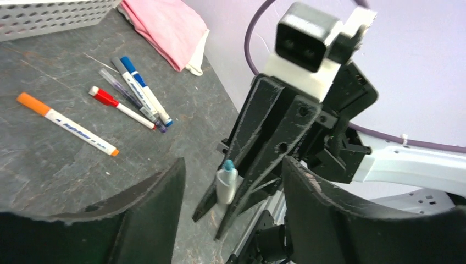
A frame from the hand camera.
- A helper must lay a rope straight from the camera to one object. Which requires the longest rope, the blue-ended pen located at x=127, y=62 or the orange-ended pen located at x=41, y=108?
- The blue-ended pen
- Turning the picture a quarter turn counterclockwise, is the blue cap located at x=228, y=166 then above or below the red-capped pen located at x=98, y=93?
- Above
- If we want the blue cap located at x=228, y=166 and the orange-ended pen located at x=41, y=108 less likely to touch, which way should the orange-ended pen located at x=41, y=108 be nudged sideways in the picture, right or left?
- Left
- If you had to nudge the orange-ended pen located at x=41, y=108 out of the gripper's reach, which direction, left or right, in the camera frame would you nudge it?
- Left
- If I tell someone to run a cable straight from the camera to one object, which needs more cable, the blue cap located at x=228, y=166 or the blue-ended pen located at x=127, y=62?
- The blue-ended pen
